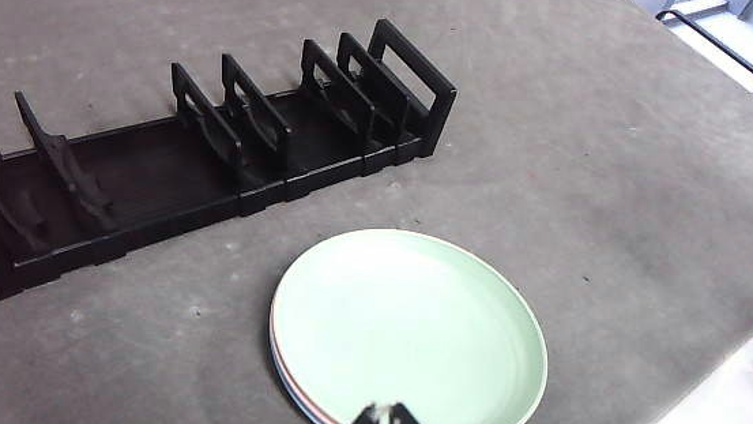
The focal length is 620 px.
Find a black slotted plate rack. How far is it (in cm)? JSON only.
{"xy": [61, 206], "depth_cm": 47.0}
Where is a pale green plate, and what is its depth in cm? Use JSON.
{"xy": [388, 316], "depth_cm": 48.9}
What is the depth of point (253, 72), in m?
0.643
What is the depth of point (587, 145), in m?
0.715
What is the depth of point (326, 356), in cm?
45.2
